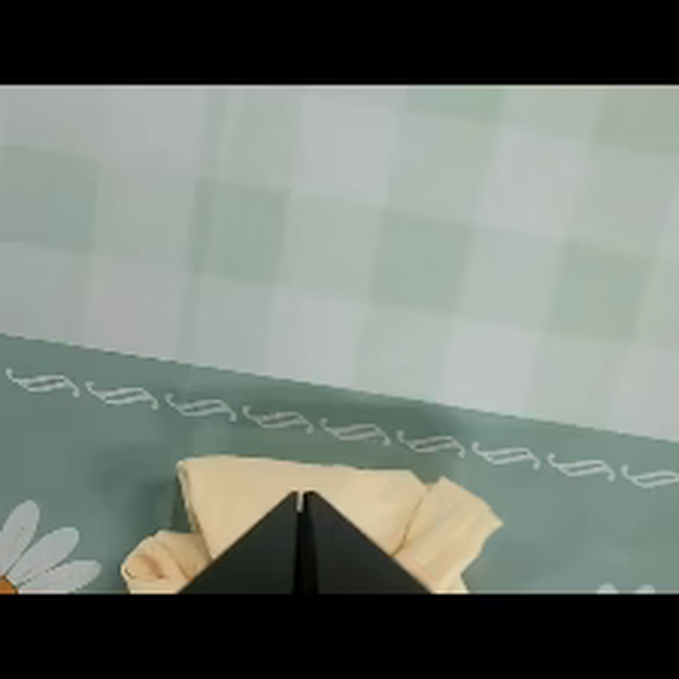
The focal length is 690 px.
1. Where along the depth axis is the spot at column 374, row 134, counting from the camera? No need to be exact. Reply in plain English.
The z-distance from the camera to the spot at column 374, row 134 is 295 mm.
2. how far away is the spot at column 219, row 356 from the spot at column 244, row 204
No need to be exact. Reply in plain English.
The distance of the spot at column 244, row 204 from the spot at column 219, row 356 is about 69 mm.
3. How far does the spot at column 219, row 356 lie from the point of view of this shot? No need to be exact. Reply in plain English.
The spot at column 219, row 356 sits 319 mm from the camera.
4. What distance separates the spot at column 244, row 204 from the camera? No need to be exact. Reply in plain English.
The camera is separated from the spot at column 244, row 204 by 302 mm.
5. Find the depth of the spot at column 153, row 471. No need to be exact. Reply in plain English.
The spot at column 153, row 471 appears at a camera distance of 331 mm.
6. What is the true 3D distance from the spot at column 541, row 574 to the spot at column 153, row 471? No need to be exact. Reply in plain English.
Measured in 3D, the distance from the spot at column 541, row 574 to the spot at column 153, row 471 is 198 mm.
